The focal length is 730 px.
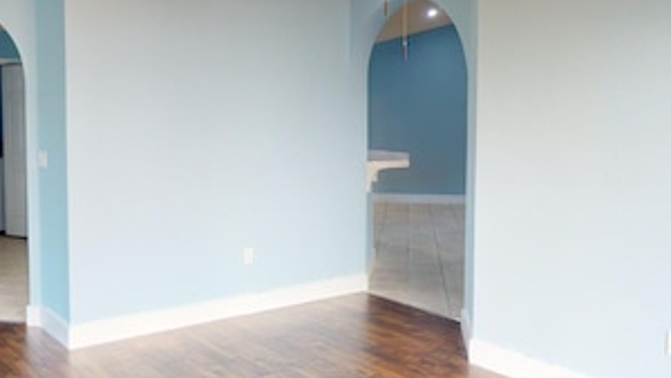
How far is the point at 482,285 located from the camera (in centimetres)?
414

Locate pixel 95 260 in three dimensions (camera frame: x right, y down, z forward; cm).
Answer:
(-145, 43, 432)

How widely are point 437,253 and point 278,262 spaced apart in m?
2.33

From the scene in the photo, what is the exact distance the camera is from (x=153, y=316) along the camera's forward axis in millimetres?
4594

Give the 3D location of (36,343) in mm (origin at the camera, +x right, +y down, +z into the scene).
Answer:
(-1817, 934, 4367)

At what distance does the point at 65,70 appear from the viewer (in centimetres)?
410

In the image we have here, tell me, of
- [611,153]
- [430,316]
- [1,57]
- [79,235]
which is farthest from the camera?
[1,57]

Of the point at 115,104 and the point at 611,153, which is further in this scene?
the point at 115,104

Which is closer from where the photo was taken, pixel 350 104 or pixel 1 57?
pixel 350 104

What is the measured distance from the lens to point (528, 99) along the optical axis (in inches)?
151

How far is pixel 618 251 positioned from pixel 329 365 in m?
1.62

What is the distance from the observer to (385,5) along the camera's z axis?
506cm

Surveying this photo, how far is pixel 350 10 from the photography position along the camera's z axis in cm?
541

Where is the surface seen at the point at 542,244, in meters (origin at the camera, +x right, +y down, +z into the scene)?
(1.05, 0.28, 3.84)

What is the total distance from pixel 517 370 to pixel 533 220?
798 millimetres

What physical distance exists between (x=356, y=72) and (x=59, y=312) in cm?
270

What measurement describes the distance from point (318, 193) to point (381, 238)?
2.58 meters

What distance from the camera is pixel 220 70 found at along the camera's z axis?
477cm

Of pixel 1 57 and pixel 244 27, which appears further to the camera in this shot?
pixel 1 57

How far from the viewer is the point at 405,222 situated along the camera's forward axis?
351 inches

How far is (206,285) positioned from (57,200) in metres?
1.13

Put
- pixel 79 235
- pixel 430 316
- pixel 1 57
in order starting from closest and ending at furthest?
pixel 79 235
pixel 430 316
pixel 1 57

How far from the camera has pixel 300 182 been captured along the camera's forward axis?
5.30 meters
